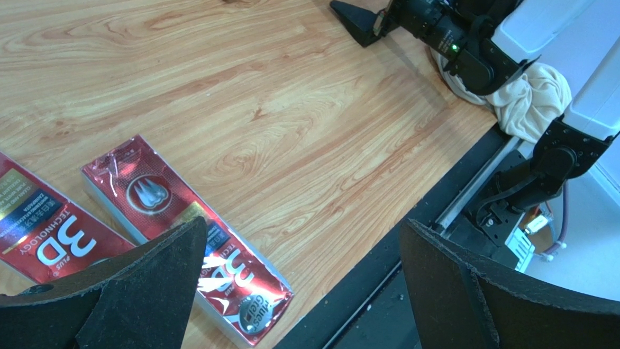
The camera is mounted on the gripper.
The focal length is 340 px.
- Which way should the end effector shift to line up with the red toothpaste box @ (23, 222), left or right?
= left
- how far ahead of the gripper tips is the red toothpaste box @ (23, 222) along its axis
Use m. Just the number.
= 0.049
